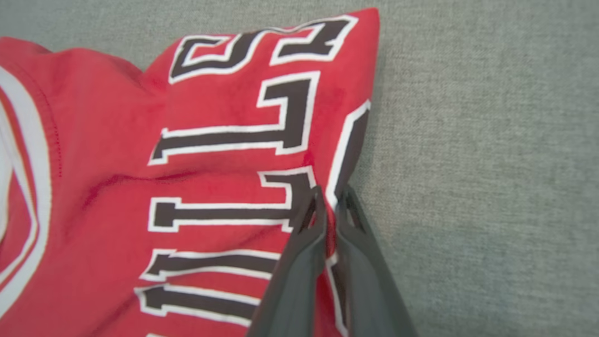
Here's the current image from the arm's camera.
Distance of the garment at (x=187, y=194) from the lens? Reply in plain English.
Depth: 5.0in.
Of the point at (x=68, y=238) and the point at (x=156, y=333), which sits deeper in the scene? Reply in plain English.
The point at (x=68, y=238), by depth.
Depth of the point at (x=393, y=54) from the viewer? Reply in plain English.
About 4.4in from the camera.
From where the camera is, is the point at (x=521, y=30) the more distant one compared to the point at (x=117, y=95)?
no
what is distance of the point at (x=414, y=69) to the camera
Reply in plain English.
It's roughly 4.2in from the lens.
